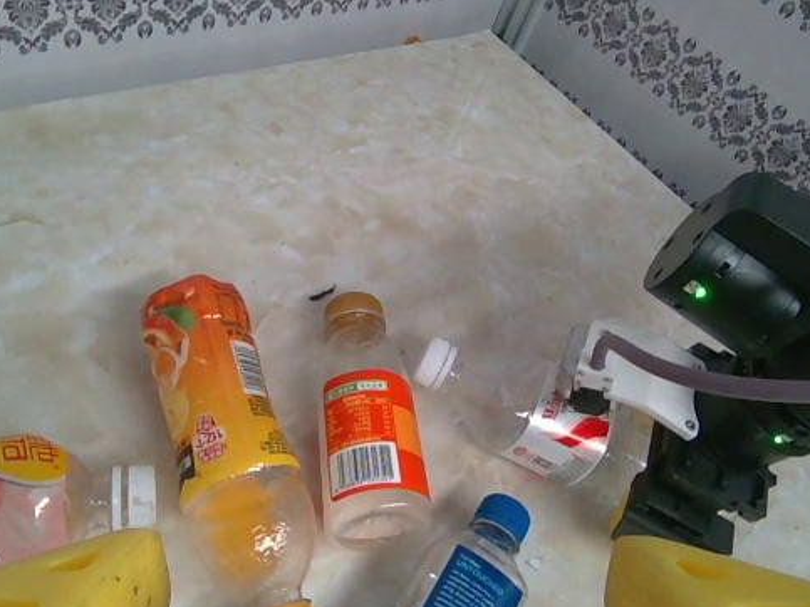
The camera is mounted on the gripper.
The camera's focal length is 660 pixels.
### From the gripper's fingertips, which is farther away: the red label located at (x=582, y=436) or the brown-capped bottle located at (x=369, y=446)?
The red label

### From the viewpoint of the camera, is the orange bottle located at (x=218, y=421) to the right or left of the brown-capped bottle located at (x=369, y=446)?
Left

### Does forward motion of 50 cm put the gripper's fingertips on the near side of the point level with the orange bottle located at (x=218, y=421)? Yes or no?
No

